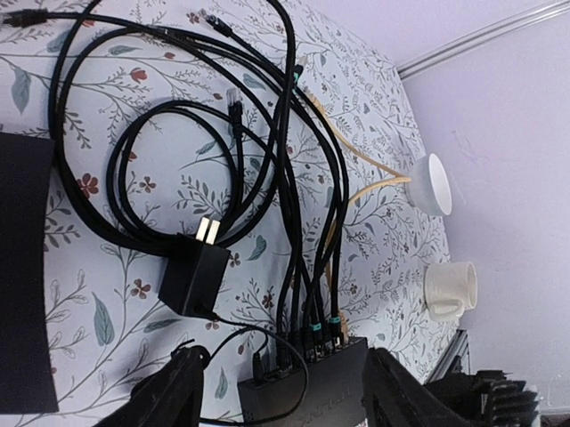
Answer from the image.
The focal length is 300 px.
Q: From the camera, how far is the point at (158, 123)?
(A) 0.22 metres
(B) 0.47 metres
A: (A) 0.22 metres
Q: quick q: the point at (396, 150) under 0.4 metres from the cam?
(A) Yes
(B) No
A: (B) No
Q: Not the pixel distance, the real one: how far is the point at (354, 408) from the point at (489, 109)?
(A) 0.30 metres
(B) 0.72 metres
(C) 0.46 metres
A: (B) 0.72 metres
